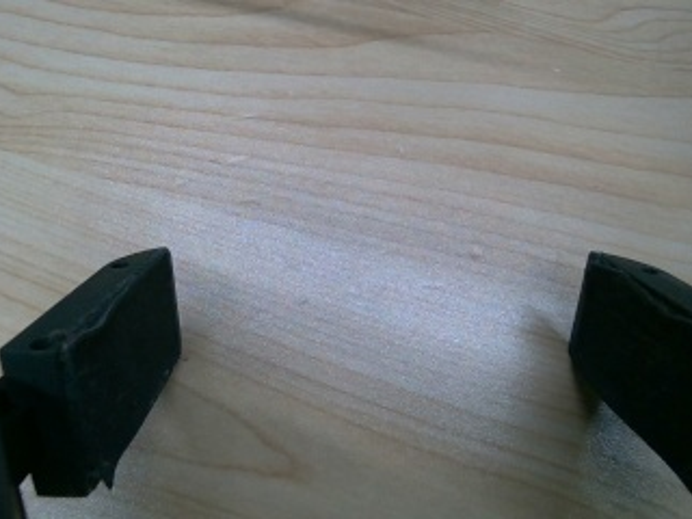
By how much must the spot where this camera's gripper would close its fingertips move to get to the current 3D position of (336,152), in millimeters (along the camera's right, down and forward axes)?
(-9, -37, 11)

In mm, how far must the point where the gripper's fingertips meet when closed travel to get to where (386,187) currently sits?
28

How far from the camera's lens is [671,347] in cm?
6.9

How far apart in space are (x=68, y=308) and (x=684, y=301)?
0.09 metres

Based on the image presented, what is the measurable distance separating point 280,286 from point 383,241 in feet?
0.09

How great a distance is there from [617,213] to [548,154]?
0.02 meters

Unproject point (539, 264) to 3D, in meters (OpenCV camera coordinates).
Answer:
(0.045, 0.001, 0.110)

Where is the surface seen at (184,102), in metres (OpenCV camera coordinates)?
(-0.045, -0.044, 0.130)

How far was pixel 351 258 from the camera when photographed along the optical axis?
110mm

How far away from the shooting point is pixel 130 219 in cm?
11.3

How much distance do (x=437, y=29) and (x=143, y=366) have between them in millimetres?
128

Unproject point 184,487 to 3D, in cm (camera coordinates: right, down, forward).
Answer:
(-3.1, 4.3, 8.8)

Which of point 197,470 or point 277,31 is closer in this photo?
point 197,470

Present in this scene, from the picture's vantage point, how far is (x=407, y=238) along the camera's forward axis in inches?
4.43

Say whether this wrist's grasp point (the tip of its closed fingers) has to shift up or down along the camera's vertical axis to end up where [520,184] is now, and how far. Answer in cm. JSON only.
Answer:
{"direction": "up", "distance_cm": 2.8}

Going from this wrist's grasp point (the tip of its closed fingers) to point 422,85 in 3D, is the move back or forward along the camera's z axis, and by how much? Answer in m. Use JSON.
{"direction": "forward", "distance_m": 0.022}

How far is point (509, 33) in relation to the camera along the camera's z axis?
0.14 metres

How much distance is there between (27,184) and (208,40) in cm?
6.7

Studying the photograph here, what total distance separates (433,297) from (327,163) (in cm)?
4.4

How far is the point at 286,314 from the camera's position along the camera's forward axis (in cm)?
10.3

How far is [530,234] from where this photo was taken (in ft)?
0.37

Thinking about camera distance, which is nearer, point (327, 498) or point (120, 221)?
point (327, 498)

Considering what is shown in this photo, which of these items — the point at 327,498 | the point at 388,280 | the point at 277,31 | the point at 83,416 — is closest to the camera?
the point at 83,416

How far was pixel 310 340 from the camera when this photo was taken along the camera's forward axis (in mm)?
101

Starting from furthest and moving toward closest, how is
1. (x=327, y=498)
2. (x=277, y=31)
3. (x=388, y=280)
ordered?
(x=277, y=31) > (x=388, y=280) > (x=327, y=498)

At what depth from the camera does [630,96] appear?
0.14 meters
